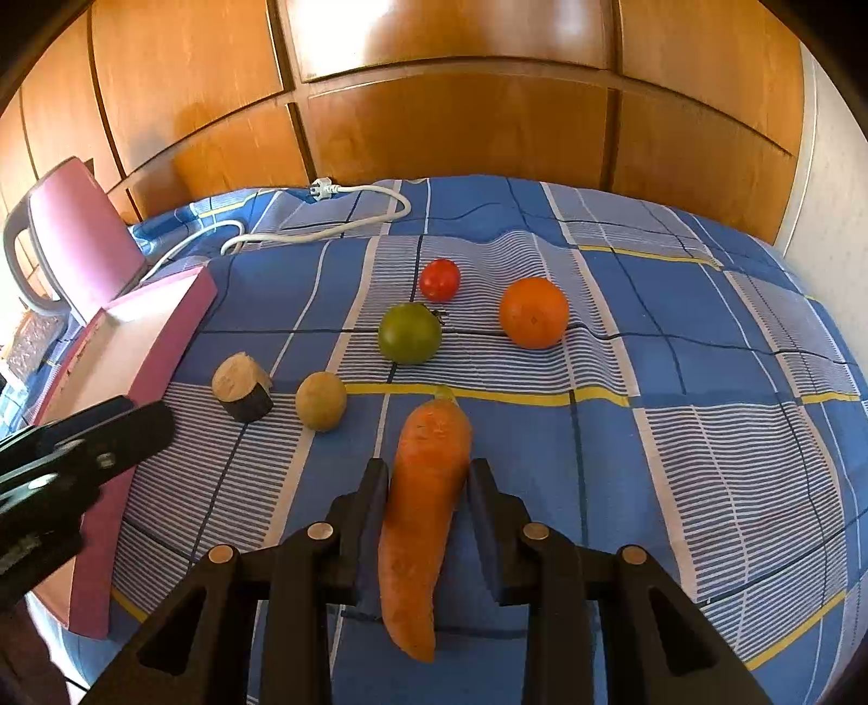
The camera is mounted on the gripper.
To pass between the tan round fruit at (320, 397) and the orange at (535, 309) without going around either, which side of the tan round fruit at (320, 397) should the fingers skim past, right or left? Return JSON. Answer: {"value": "right"}
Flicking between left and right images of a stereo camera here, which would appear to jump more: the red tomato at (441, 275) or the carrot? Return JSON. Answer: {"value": "the carrot"}
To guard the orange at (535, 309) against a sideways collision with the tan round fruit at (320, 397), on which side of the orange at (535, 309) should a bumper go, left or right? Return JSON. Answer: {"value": "left"}
